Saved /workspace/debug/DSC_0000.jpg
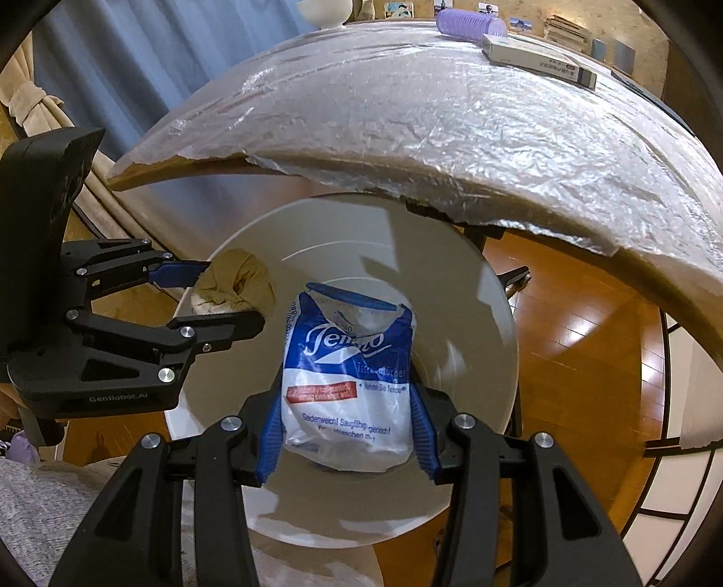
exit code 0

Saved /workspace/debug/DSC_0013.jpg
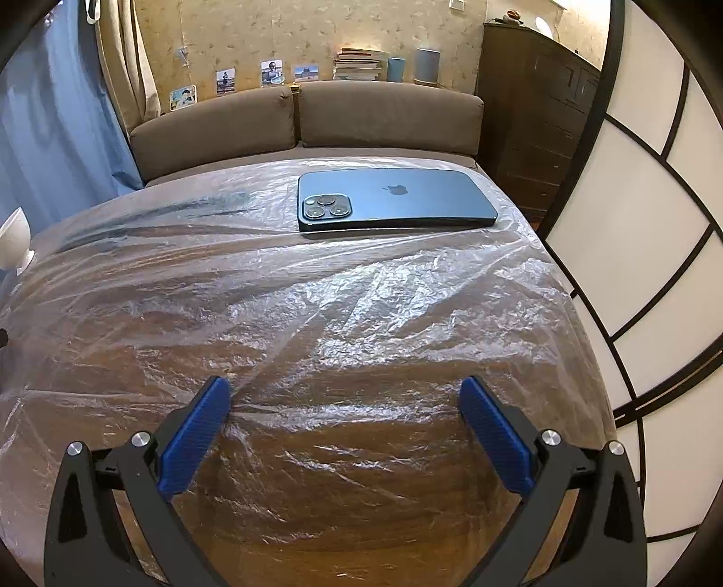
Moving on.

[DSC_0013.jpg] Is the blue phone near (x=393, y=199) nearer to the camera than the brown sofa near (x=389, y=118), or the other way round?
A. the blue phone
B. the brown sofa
A.
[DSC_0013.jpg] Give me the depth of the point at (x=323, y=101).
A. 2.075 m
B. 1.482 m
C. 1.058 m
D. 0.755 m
C.
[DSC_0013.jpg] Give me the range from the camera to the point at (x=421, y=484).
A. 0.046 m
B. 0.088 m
B.
